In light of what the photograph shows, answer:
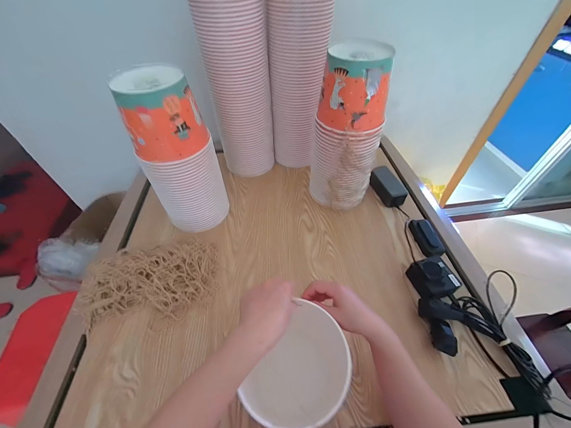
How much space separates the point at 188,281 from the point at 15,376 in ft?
1.822

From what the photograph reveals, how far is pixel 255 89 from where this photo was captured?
635mm

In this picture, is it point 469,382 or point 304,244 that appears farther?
point 304,244

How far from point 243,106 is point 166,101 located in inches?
9.79

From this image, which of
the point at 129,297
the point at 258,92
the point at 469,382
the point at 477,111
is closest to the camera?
the point at 469,382

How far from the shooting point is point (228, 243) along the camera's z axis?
2.071 ft

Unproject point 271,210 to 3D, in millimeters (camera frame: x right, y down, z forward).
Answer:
(-40, -10, 700)

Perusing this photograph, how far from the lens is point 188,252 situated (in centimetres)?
56.6

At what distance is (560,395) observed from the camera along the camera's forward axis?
2.197 ft

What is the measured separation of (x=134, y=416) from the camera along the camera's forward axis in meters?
0.411

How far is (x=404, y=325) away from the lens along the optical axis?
49.4 cm

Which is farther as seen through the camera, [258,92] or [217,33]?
[258,92]

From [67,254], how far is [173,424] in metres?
0.853

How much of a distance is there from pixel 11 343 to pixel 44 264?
9.52 inches

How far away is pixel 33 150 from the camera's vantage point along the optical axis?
2.967ft

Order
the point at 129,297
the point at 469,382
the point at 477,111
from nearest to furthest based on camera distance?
1. the point at 469,382
2. the point at 129,297
3. the point at 477,111

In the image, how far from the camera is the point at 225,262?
593 mm

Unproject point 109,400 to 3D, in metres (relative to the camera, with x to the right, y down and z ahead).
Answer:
(-0.303, 0.321, 0.425)

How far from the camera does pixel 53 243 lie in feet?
2.823

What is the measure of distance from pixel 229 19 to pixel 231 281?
56.3 cm

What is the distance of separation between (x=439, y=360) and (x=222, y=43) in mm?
780

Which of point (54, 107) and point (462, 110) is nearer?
point (54, 107)

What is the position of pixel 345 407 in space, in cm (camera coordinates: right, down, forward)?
(10.1, 32.5, 41.4)
